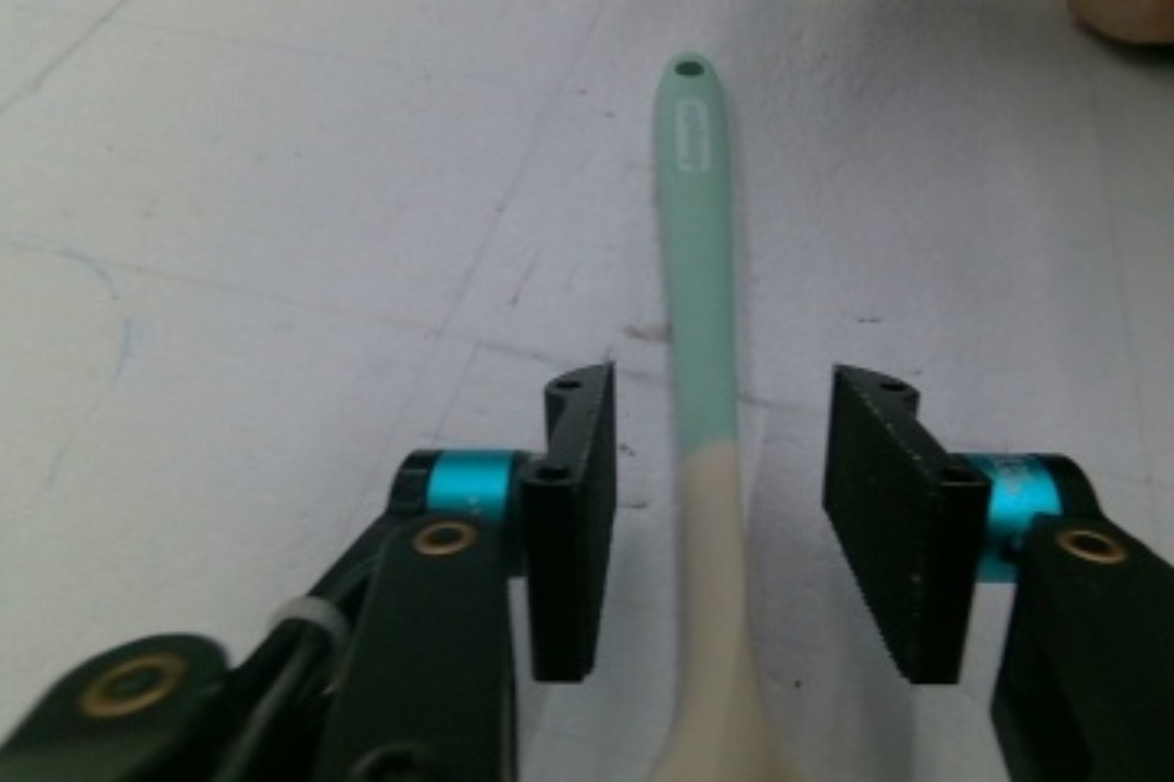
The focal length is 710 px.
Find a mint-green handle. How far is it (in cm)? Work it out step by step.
Pixel: (692, 118)
Edge pixels: (665, 255), (730, 251)
Apparent size = sqrt((730 - 665)**2 + (255 - 251)**2) = 65 px
True size ~ 1.3 cm
Depth = focal length * true size / apparent size = 710 * 1.3 / 65 = 14.2 cm
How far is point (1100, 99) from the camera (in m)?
0.175
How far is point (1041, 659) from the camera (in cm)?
6.3
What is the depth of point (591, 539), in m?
0.077
